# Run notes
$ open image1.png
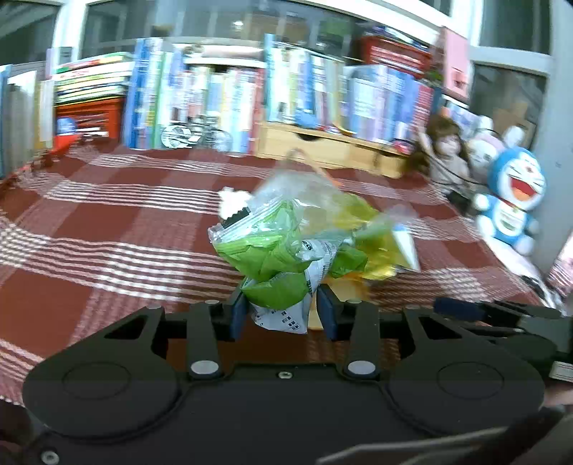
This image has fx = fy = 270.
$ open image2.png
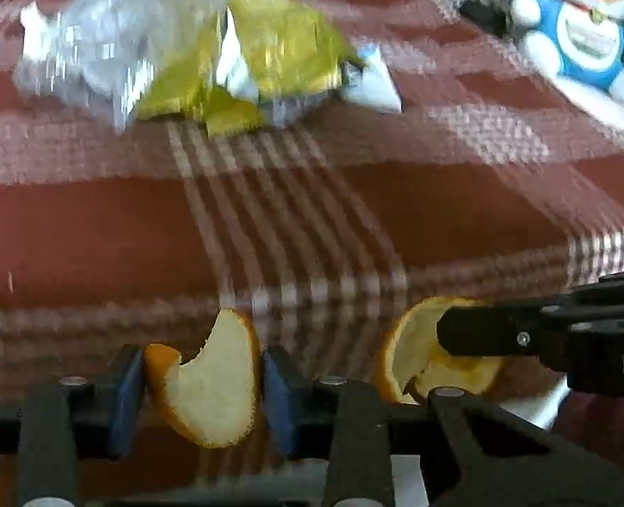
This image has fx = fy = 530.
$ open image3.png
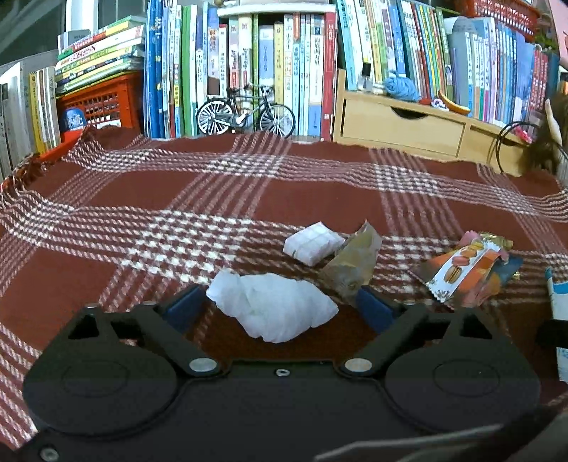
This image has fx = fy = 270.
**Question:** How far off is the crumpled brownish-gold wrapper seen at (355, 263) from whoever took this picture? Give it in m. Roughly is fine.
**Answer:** ~0.16 metres

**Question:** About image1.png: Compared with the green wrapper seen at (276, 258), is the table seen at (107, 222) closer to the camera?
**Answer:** No

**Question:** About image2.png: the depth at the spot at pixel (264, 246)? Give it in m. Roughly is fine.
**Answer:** ~0.23 metres

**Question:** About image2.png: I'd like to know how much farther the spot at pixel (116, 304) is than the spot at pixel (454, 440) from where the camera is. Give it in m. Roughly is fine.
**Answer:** ~0.11 metres

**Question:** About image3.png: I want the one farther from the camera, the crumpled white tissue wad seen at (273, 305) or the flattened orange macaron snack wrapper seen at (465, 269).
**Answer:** The flattened orange macaron snack wrapper

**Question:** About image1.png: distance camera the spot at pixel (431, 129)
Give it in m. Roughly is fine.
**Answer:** ~0.60 metres

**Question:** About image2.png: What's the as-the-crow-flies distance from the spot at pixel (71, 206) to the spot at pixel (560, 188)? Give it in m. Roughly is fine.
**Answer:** ~0.30 metres

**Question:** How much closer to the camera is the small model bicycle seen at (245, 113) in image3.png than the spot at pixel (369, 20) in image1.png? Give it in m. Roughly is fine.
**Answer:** 0.22 metres

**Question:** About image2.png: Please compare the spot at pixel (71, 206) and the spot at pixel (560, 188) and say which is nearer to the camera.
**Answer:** The spot at pixel (71, 206)

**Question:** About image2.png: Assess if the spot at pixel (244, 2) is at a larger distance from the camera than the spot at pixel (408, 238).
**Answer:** Yes

